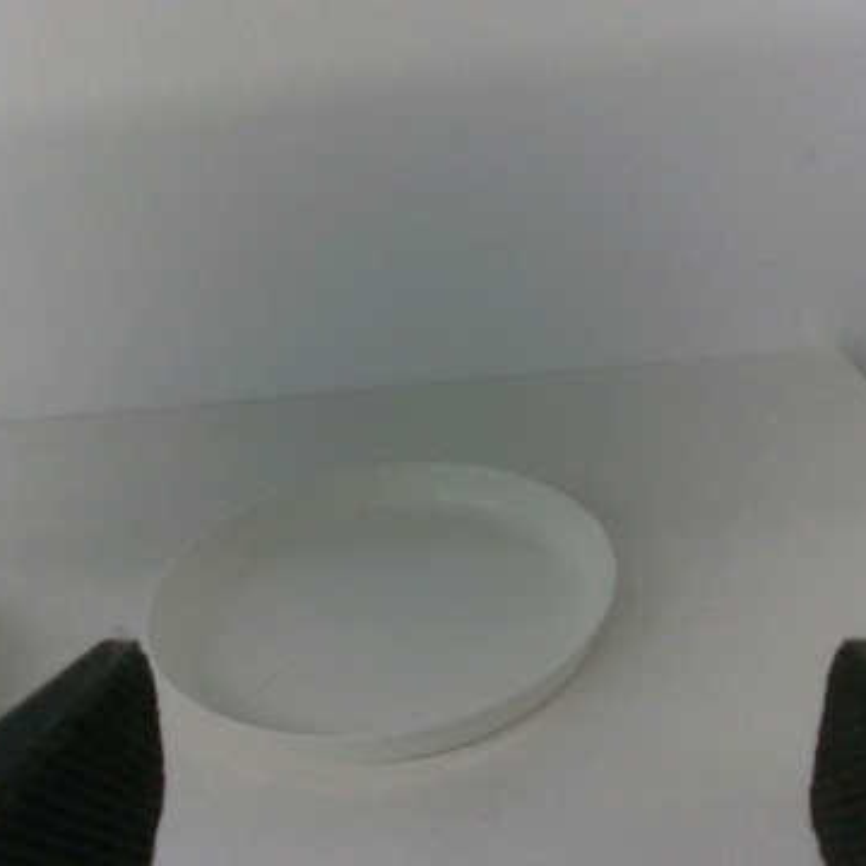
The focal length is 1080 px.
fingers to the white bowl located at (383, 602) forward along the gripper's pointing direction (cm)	29.7
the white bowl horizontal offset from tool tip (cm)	2.5 left
